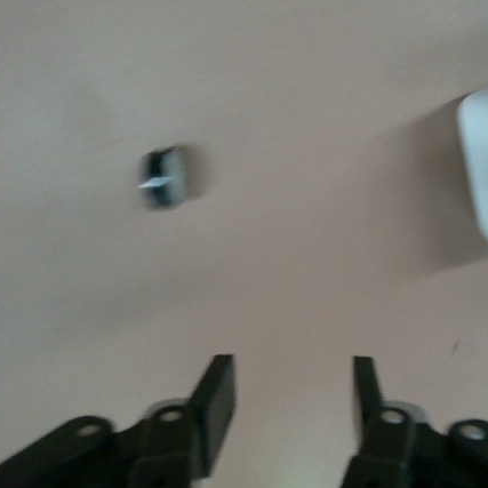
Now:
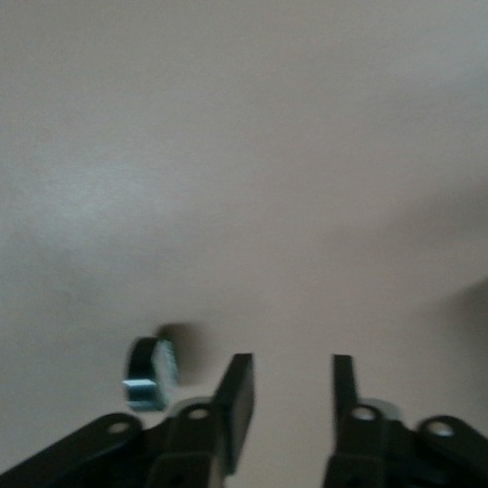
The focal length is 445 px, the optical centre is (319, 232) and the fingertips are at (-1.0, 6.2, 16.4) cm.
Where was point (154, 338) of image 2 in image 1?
[166, 151]
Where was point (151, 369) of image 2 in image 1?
[165, 171]
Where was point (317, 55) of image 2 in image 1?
out of view
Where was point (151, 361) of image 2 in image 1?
[165, 166]
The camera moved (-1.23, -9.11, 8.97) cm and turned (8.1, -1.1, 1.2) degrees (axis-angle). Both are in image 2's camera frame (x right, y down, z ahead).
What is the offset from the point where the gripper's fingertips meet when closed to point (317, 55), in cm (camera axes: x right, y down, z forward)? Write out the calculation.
In image 1: out of view, so can't triangulate
Depth ≈ 30.0 cm
Right of the camera = (x − centre x) × depth ÷ focal length = (317 − 319) × 30.0 ÷ 445 = -0.1 cm
Down from the camera = (y − centre y) × depth ÷ focal length = (55 − 232) × 30.0 ÷ 445 = -11.9 cm
From the fingertips = (right, down, depth) − fingertips = (-0.1, -11.9, 30.0) − (-1.0, 6.2, 16.4) = (0.9, -18.1, 13.6) cm
Between the fingers? no
